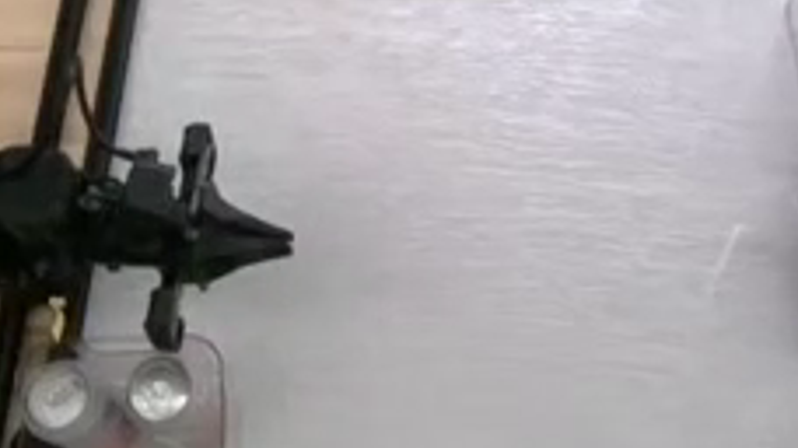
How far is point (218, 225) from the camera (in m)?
0.893
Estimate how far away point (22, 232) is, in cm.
80.6
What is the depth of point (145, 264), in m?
0.872
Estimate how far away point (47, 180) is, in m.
0.793
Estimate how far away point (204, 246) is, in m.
0.864
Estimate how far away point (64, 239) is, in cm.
85.7
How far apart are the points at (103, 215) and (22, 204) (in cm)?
8.4
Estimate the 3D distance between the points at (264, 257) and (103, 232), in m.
0.123
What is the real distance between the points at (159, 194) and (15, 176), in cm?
9.8
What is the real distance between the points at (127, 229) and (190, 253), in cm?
5.5
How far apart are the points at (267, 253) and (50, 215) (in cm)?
16.8
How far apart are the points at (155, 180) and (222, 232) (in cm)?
9.4
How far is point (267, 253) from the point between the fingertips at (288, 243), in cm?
1.9
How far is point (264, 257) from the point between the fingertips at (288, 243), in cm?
2.2
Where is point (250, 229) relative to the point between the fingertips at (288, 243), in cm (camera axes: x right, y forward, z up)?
-2.9, -0.9, 1.2
